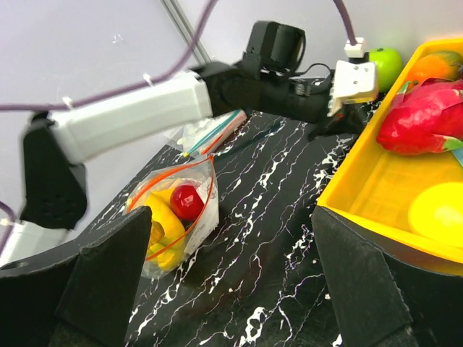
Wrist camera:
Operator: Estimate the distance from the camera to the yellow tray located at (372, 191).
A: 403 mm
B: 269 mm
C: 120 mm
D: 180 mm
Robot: A
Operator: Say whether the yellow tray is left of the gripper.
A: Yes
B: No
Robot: B
